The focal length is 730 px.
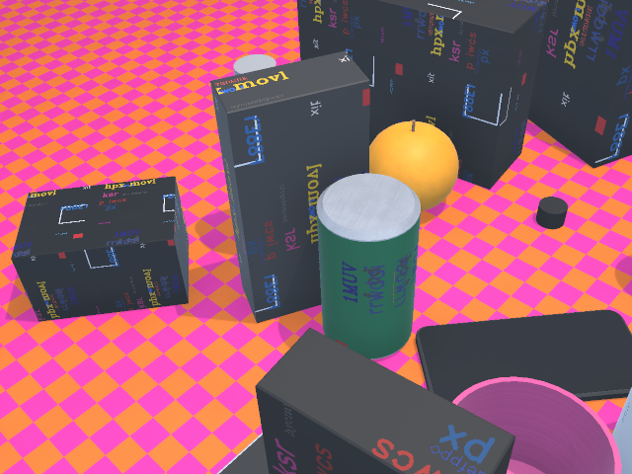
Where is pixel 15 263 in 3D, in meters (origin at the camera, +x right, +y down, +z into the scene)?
(-0.217, 0.019, 0.517)

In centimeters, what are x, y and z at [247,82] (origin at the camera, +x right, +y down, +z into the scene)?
(-4.3, -9.6, 45.0)

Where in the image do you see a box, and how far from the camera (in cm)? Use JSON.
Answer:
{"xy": [287, 169], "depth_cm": 46.7}

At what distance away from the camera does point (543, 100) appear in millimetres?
707

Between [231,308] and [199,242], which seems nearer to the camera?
[231,308]

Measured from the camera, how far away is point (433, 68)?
61.8cm

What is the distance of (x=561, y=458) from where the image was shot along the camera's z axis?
427 millimetres

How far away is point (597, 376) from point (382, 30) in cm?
32.9

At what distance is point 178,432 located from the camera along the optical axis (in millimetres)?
482

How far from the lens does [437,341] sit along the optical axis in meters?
0.521

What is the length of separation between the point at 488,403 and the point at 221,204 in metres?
0.328

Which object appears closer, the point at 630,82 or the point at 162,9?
the point at 630,82

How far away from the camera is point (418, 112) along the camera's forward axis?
0.655 metres

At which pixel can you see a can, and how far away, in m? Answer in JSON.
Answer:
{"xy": [368, 262], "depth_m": 0.452}

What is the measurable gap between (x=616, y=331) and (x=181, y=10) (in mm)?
702

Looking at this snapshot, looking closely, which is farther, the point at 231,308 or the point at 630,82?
the point at 630,82

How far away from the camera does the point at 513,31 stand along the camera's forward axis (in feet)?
1.830

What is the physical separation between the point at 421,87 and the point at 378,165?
0.291ft

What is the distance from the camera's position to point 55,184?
69.3 cm
